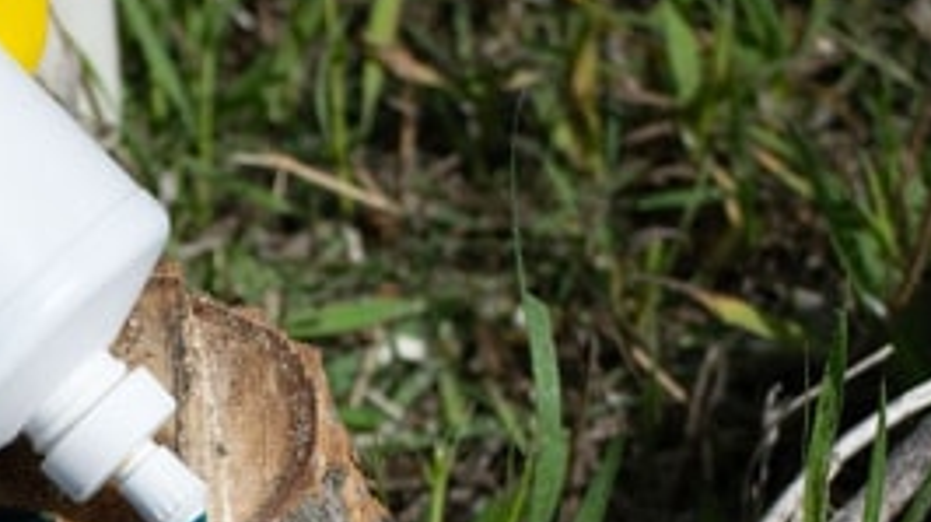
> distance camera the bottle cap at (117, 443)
82.4 cm
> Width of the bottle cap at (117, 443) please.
3.1 cm
